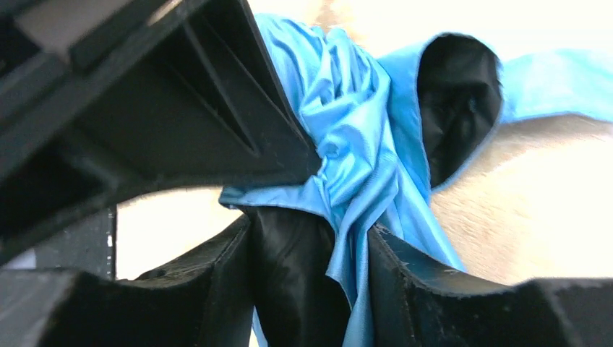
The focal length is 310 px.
### Which one is more in the foreground, pixel 283,82 or pixel 426,27?
pixel 283,82

### Which one is more in the foreground, pixel 173,218 or pixel 237,256?
pixel 237,256

### Which one is more in the foreground, pixel 61,199 or pixel 391,243?
pixel 61,199

### What is the distance between the camera and pixel 369,269, in centimeters? Digits only.
10.7

### What's the spatial distance between pixel 391,243 and pixel 173,218, in centimeters? Digits only.
18.7

